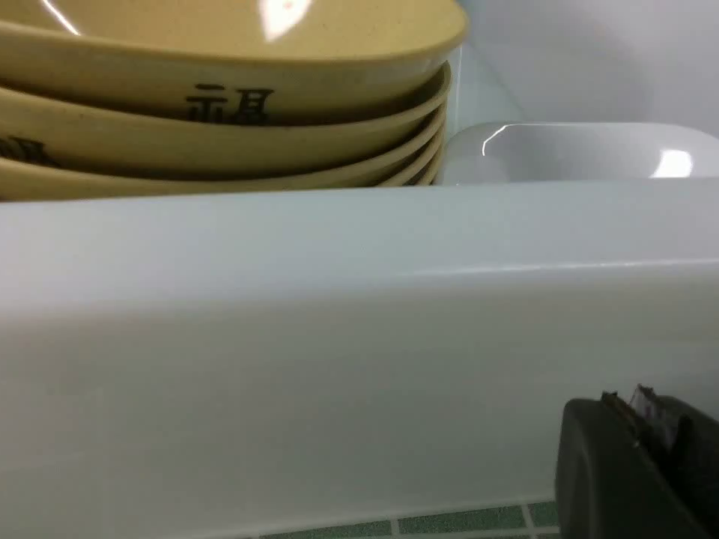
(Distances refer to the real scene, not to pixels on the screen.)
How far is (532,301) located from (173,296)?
0.219 feet

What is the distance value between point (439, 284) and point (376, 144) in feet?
0.39

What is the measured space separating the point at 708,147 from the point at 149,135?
0.23 metres

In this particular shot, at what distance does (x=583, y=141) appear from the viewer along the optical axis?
30.1 centimetres

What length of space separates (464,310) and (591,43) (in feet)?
1.18

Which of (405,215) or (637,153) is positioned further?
(637,153)

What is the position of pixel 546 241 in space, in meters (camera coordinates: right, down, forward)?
(0.036, -0.005, 0.132)

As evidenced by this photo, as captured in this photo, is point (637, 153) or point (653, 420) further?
point (637, 153)

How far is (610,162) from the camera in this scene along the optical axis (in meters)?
0.30

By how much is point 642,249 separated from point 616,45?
0.31m

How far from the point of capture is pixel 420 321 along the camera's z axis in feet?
0.42

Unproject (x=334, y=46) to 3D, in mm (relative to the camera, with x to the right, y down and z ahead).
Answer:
(-12, -107, 327)

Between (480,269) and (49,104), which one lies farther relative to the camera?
(49,104)

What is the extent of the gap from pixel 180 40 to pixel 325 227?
262 millimetres

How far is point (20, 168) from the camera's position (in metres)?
0.20

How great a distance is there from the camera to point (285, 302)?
121 millimetres

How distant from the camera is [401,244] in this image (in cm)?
12.8

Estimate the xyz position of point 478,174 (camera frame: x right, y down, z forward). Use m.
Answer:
(0.048, -0.038, 0.273)

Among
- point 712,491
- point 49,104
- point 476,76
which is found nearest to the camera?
point 712,491

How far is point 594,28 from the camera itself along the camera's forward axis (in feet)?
1.40

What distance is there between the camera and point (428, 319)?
0.424 feet

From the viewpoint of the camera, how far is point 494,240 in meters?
0.13

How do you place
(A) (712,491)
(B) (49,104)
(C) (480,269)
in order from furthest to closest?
1. (B) (49,104)
2. (C) (480,269)
3. (A) (712,491)
